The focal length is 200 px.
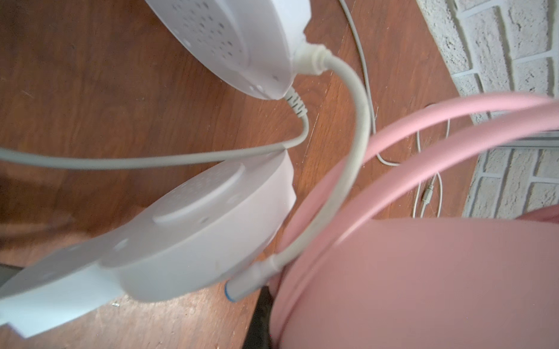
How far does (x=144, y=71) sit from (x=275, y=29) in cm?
10.2

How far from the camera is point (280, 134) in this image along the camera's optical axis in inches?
7.57

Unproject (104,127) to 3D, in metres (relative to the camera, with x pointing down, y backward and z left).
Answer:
(-0.027, -0.121, 0.106)

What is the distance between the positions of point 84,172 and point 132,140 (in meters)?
0.031

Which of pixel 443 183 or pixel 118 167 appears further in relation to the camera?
pixel 443 183

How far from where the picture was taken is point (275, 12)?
0.224ft

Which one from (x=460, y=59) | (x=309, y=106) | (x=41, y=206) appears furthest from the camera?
(x=460, y=59)

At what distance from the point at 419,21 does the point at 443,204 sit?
361mm

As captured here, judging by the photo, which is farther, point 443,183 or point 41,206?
point 443,183

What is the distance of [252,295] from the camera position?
19.8cm

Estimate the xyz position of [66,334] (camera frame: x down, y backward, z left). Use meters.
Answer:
(0.095, -0.122, 0.135)

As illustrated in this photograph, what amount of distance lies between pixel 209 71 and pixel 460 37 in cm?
45.7

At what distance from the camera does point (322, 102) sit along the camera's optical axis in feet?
0.714

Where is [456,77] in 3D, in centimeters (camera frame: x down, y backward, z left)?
(-19.6, -44.3, -38.1)

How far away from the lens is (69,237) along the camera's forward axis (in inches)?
4.64

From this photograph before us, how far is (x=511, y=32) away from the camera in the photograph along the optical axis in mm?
334

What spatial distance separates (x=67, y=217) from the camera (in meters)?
0.116

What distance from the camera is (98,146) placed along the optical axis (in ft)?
0.396

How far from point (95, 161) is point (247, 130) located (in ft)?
0.338

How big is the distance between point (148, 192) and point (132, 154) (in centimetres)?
2.5

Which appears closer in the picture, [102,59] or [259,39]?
[259,39]

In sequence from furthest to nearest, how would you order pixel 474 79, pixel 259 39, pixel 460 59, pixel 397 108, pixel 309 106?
pixel 474 79 > pixel 460 59 > pixel 397 108 > pixel 309 106 > pixel 259 39

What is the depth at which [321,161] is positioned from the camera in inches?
9.00
